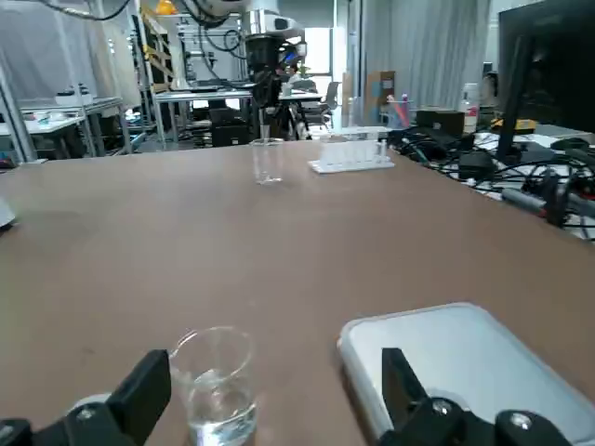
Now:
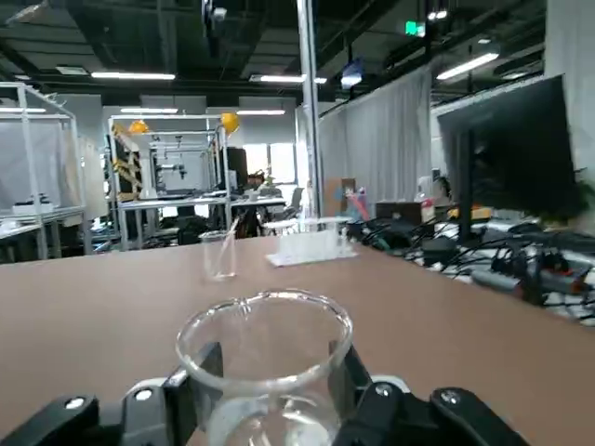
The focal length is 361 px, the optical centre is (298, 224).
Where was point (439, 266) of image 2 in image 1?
[472, 181]
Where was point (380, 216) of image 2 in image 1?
[420, 125]
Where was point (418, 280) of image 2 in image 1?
[452, 196]
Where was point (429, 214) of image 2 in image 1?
[472, 124]
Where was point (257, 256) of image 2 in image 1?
[300, 162]
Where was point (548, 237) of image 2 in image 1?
[590, 155]
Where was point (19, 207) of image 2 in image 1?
[62, 98]
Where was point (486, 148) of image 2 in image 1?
[546, 56]
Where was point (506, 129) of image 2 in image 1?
[574, 35]
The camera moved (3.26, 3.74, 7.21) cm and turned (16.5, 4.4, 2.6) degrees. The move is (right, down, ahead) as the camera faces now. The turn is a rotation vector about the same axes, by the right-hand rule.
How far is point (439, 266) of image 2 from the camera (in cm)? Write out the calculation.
Match in image 1: (472, 181)
Lens distortion: small
With the camera's turn undone = (472, 181) rotated by (-16.5, -4.4, -2.6) degrees = (440, 278)
Parallax in y = 278 - 266 = 12 px
Pixels from centre = 278 - 224 = 54 px
Depth = (focal length · move down - pixels from centre · move ahead) / parallax = (361 · 3.74 - 54 · 7.21) / 12 = (1350.14 - 389.34) / 12 = 960.8 / 12 = 80.1 cm
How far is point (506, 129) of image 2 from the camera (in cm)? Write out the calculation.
Match in image 1: (574, 35)
Lens distortion: small
With the camera's turn undone = (574, 35) rotated by (-16.5, -4.4, -2.6) degrees = (503, 149)
Parallax in y = 149 - 129 = 20 px
Pixels from centre = 149 - 224 = -75 px
Depth = (focal length · move down - pixels from centre · move ahead) / parallax = (361 · 3.74 - (-75) · 7.21) / 20 = (1350.14 - (-540.75)) / 20 = 1890.89 / 20 = 94.5 cm
